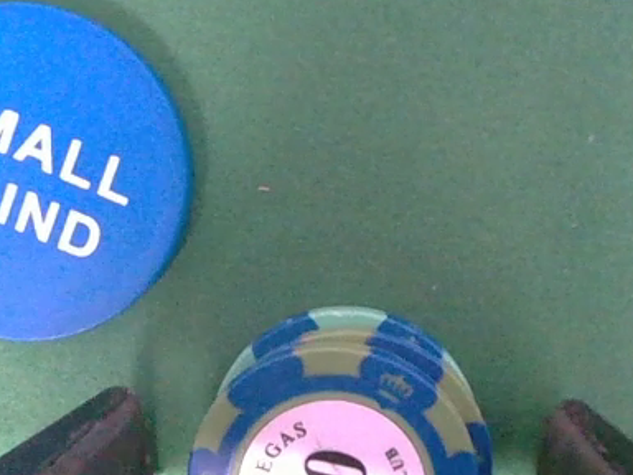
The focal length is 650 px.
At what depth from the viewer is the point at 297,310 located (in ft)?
0.309

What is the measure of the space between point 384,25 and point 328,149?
0.061 ft

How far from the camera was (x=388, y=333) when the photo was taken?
0.089 meters

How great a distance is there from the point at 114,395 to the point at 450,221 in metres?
0.052

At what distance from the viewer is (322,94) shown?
3.50 inches

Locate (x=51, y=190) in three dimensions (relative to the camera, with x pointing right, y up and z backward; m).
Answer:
(-0.037, 0.007, -0.091)

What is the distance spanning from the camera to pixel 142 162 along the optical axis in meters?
0.089

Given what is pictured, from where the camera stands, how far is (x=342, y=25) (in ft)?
0.285

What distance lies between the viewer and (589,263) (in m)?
0.090

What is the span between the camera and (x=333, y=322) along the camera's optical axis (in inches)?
3.57

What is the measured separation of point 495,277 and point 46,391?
0.069 m

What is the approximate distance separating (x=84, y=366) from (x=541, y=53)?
8.0cm

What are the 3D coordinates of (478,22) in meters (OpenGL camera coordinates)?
(0.022, 0.029, -0.085)

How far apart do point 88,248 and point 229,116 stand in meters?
0.027

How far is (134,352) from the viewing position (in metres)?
0.097

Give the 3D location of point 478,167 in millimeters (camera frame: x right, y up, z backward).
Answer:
(23, 10, -89)

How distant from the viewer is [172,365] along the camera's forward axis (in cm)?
9.7
